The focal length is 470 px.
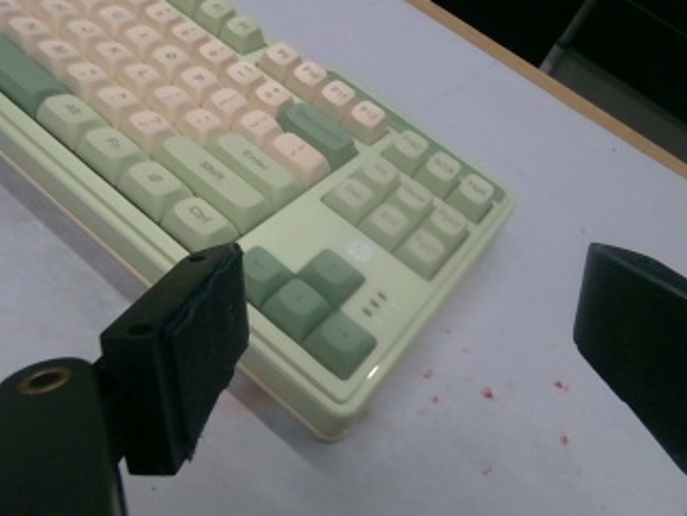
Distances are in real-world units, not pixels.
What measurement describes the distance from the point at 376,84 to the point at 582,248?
17.8cm

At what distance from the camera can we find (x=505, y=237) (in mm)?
264

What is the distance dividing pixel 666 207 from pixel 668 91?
1.349 meters

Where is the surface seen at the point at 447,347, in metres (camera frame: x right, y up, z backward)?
(0.046, -0.039, -0.203)

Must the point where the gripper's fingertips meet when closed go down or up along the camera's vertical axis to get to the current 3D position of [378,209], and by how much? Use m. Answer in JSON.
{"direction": "up", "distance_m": 0.027}

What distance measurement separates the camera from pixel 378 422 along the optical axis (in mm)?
172

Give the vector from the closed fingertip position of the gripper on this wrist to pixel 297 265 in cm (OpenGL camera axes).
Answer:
(-3.3, 0.4, -6.7)

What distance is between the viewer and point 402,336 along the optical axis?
0.561ft

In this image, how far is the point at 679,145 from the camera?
140.8cm

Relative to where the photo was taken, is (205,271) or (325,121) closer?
(205,271)

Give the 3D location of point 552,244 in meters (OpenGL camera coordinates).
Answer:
(0.126, 0.008, -0.273)

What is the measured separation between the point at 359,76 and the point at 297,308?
22.7 cm

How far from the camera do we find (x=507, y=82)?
1.309 feet

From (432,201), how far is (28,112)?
16.8 cm

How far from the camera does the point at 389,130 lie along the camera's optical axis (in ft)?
0.791

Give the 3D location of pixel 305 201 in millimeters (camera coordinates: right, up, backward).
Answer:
(-15, 24, -198)

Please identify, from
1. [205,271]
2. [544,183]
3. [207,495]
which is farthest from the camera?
[544,183]

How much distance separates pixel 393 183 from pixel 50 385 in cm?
16.4

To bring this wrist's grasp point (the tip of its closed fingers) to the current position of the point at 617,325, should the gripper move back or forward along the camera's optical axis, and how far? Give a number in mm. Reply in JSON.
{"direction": "back", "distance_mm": 27}

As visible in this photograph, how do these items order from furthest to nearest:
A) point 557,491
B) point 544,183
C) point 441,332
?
point 544,183 > point 441,332 > point 557,491

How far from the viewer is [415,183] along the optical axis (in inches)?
8.23

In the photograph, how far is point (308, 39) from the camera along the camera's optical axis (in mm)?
342

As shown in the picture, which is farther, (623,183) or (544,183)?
(623,183)

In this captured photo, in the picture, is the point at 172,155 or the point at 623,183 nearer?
the point at 172,155

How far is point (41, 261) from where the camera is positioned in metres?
0.176

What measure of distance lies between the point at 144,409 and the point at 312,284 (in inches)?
4.10

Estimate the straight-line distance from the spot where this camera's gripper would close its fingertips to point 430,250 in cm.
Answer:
8.2
